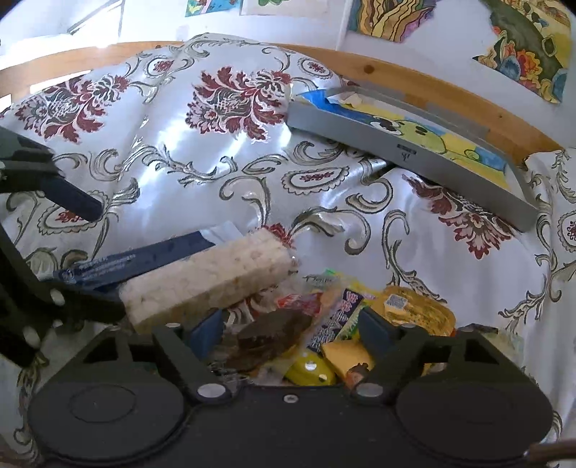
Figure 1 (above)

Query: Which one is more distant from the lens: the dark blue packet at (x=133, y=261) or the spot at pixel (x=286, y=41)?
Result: the spot at pixel (x=286, y=41)
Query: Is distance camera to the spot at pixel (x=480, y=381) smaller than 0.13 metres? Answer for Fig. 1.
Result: yes
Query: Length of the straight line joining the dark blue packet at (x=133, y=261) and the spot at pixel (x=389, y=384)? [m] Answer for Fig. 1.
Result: 0.18 metres
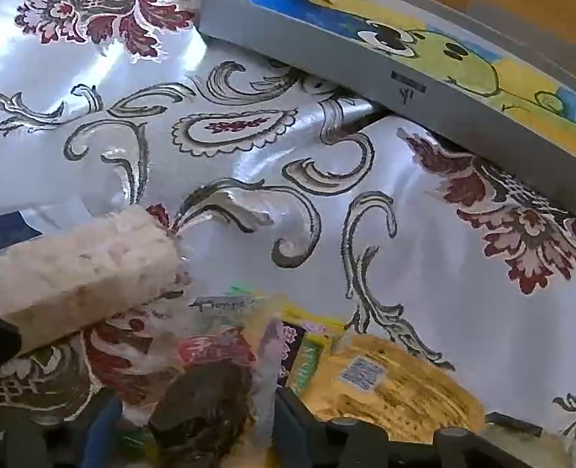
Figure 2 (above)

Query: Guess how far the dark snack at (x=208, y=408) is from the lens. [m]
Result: 0.13 metres
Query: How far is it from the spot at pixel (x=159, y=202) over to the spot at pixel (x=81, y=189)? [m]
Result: 0.05 metres
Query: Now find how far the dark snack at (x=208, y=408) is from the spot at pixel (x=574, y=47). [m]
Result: 0.52 metres
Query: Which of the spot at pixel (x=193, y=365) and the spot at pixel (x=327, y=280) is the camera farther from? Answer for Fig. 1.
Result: the spot at pixel (x=327, y=280)
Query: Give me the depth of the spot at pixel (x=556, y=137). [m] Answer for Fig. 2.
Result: 0.37 metres
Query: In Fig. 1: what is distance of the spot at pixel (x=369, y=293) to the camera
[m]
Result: 0.20 metres
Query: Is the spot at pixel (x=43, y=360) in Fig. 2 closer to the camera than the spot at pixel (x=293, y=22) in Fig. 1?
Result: yes
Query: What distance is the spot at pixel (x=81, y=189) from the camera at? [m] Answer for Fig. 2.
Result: 0.25 metres
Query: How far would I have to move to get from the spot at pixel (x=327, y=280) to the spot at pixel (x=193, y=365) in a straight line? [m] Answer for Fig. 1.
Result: 0.15 metres
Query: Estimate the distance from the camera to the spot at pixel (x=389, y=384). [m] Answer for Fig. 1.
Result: 0.06 metres
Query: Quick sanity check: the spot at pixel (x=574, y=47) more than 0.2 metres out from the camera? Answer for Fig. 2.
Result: yes
